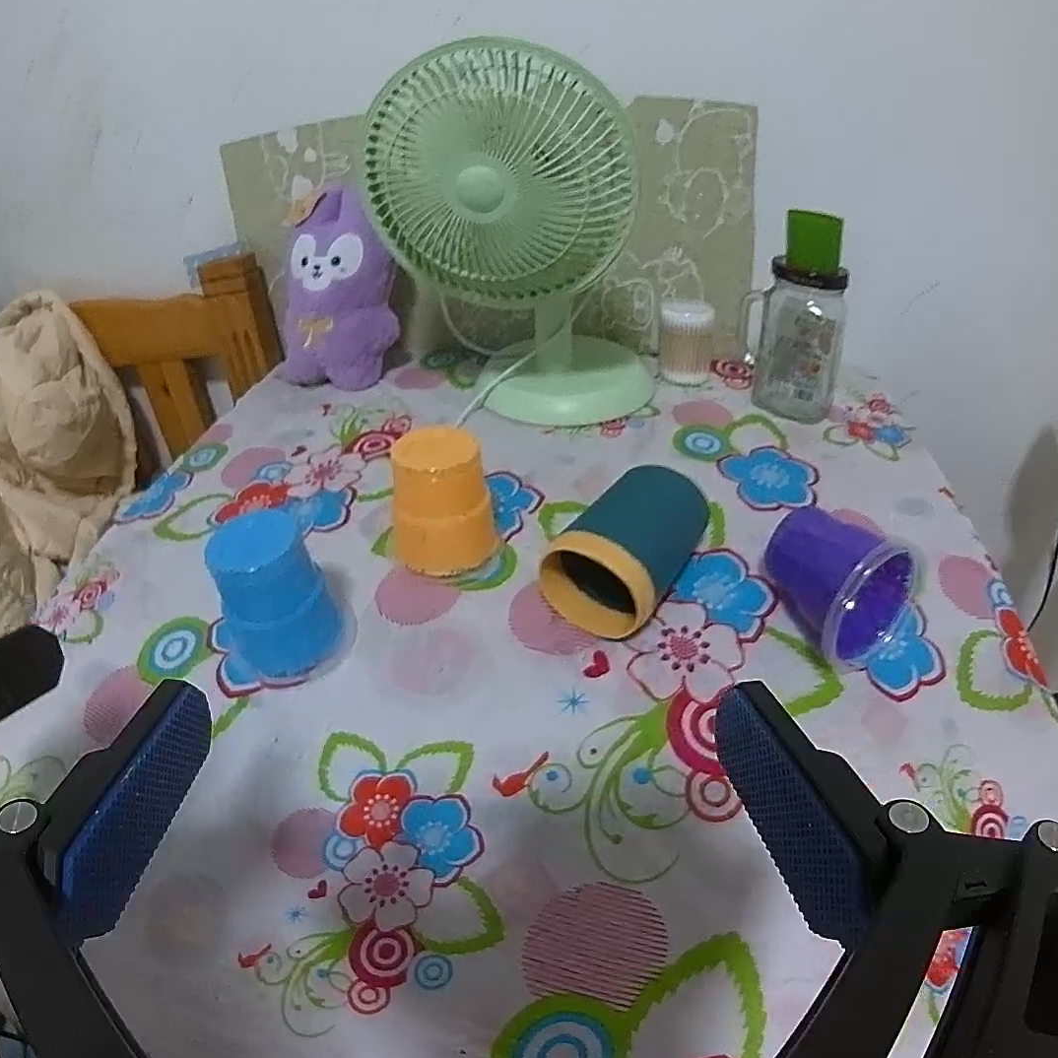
Prompt: A tight bounding box around the purple plush toy must grow to also include the purple cup seen at (847, 583). Which side edge has to be pushed outward, the right or left one?
Response: Right

Prompt: Which side, left or right, should the arm veer to avoid clipping the purple plush toy?
Response: Right

Prompt: Which side should I shove the purple cup seen at (847, 583) from, left or right, so it slides out of the frame across the more distant side edge?
Response: Right

Prompt: Seen from the camera, does reaching the orange cup seen at (442, 511) from its left put the hand between the blue cup seen at (278, 610) and the orange cup seen at (442, 511)?
Response: Yes

Prompt: To carry the orange cup seen at (442, 511) over to the blue cup seen at (278, 610), should the arm head toward the left side of the frame?
Response: Yes

